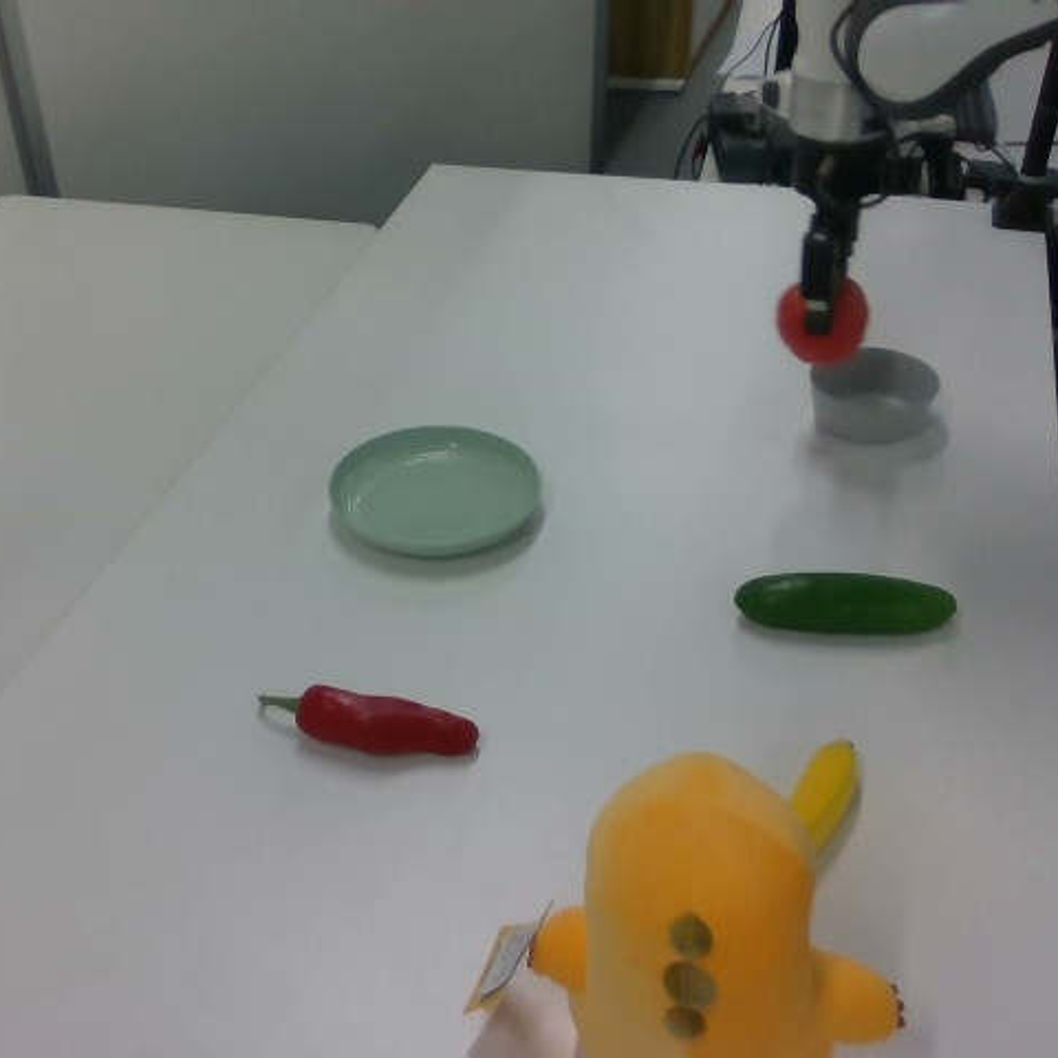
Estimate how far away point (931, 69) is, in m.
0.940
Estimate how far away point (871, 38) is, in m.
0.955
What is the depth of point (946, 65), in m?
0.935
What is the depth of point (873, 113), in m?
1.085
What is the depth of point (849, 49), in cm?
98.3
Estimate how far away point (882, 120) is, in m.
1.092
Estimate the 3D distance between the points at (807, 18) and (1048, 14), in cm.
20.9
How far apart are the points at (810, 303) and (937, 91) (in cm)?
26.2
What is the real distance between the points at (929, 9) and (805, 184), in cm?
22.6
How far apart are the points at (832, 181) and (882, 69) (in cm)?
17.6
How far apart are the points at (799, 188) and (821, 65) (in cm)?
11.1
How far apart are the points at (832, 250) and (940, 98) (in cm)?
18.9
